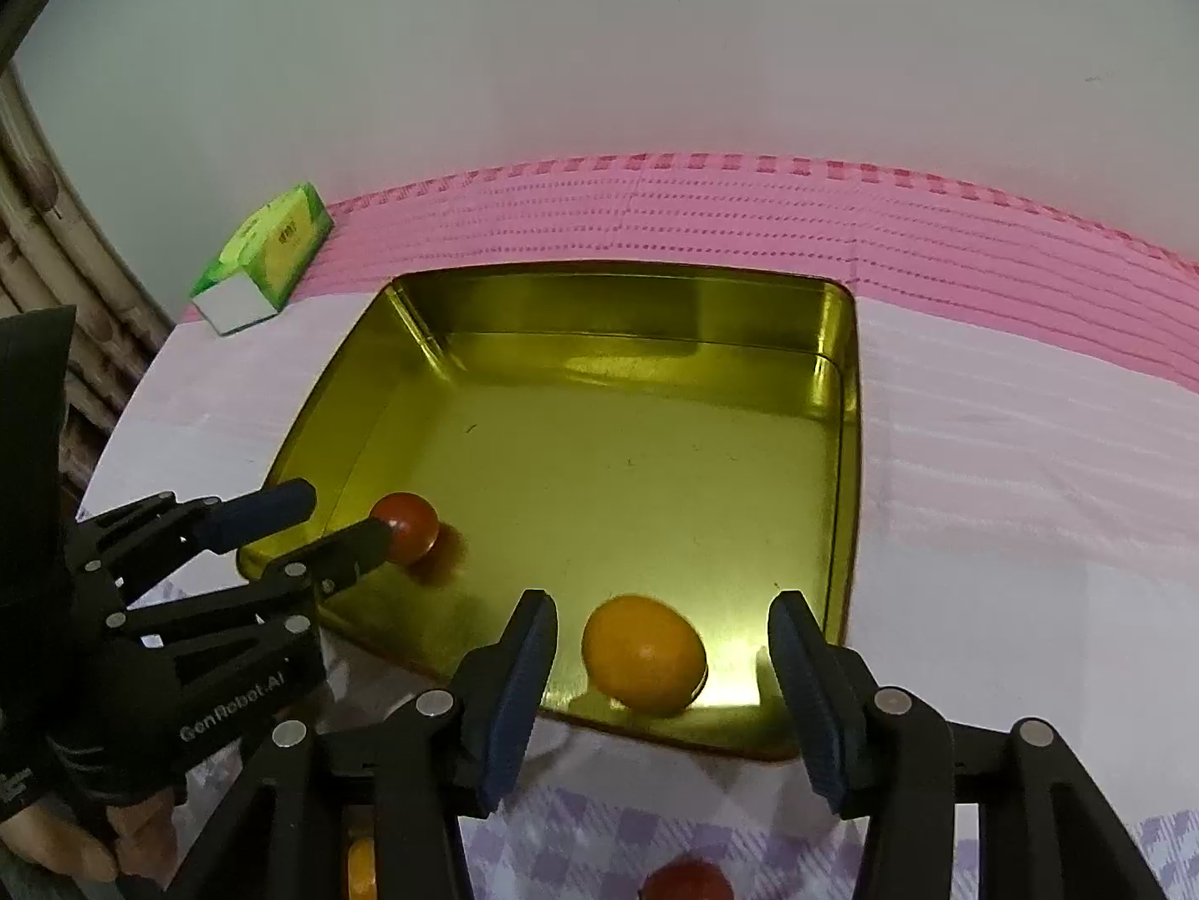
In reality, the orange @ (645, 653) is 4.2 centimetres wide.
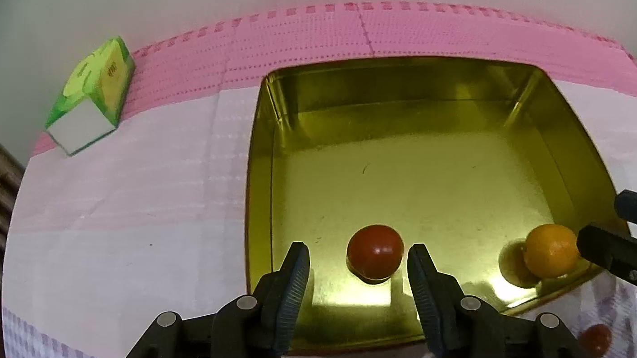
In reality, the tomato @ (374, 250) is 3.1 centimetres wide.
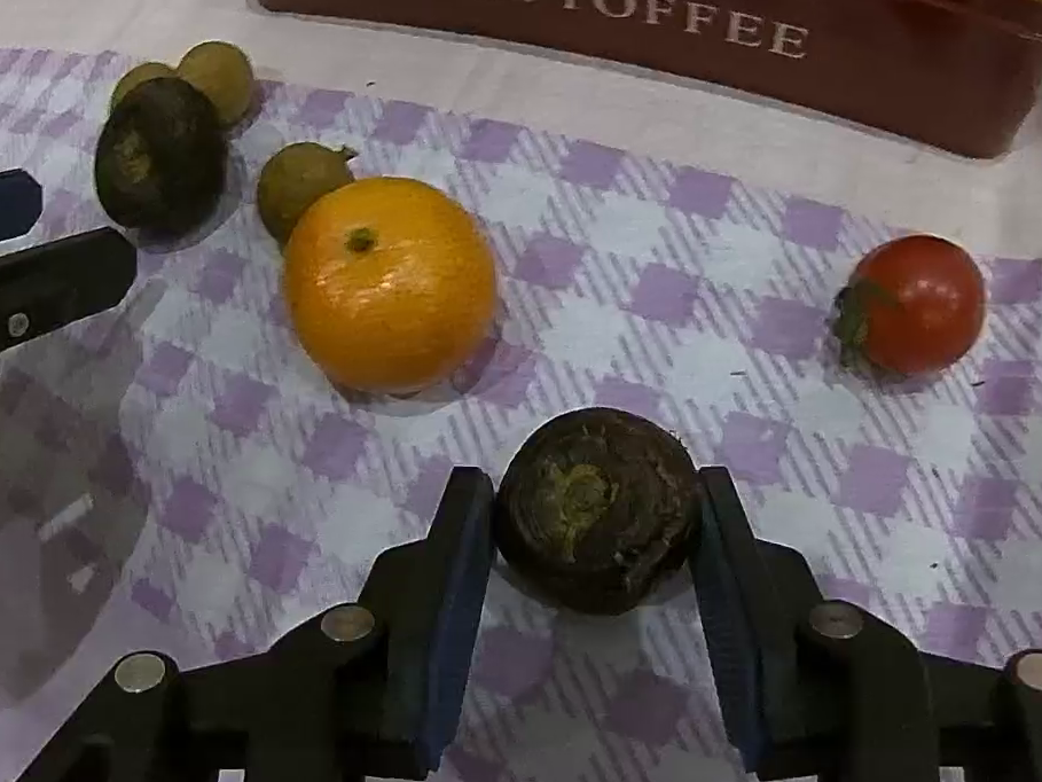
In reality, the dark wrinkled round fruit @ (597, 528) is 3.2 centimetres wide.
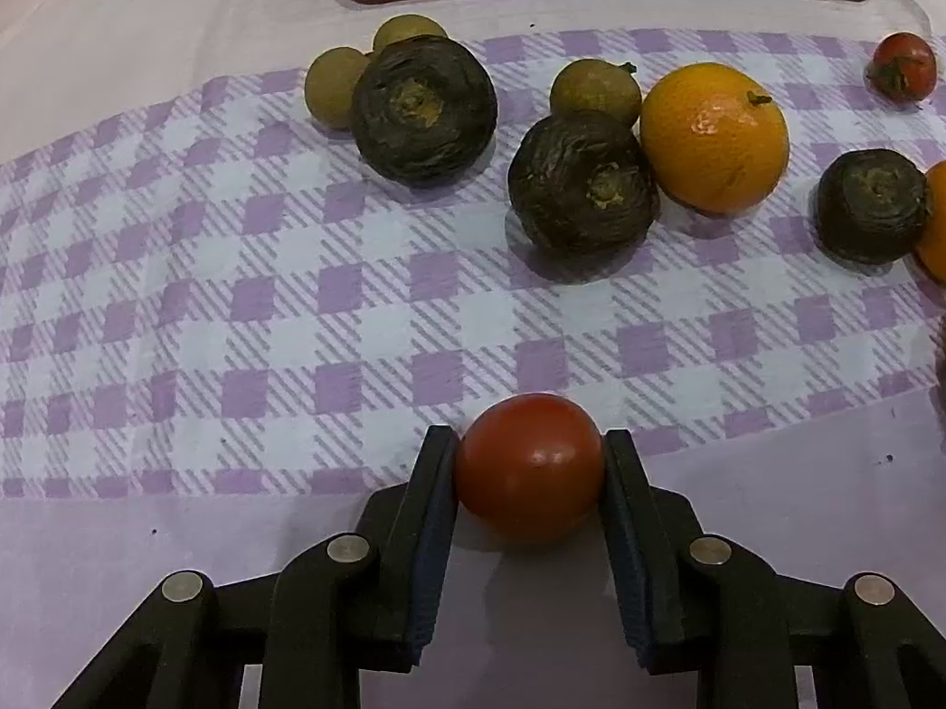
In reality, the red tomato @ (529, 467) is 2.9 centimetres wide.
